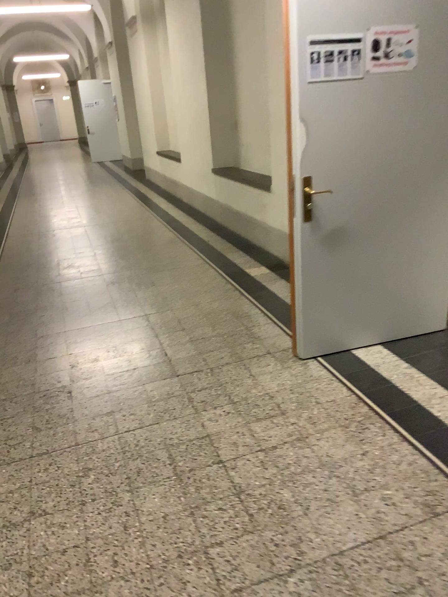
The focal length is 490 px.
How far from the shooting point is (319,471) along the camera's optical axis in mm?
2061

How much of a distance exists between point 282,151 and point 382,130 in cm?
193

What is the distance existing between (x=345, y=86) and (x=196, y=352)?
173cm

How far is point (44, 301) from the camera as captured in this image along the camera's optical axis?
163 inches

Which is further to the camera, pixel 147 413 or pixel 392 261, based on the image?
pixel 392 261

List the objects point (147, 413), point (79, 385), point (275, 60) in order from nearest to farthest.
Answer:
point (147, 413) → point (79, 385) → point (275, 60)

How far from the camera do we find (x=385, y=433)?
2.24 m

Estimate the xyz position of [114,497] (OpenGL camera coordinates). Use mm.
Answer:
(-441, -831, -2008)

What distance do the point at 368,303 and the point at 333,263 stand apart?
0.37 meters

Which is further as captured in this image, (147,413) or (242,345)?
(242,345)

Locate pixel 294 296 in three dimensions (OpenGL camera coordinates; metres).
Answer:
(0.40, -0.02, -2.77)

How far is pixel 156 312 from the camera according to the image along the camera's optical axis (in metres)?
3.75

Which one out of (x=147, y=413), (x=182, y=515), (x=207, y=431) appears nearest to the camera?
(x=182, y=515)

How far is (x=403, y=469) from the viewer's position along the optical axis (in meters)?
2.03

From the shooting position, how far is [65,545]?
5.91 ft

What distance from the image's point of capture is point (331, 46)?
7.71 feet

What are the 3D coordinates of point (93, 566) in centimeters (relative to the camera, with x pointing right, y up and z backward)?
(-45, -95, -171)

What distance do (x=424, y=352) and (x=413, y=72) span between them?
5.02 feet

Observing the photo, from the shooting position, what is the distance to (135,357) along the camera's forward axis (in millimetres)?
3111

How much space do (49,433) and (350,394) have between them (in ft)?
5.02

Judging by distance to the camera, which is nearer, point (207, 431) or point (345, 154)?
point (207, 431)

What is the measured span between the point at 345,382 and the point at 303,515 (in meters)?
0.95

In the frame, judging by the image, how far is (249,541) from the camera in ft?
5.76
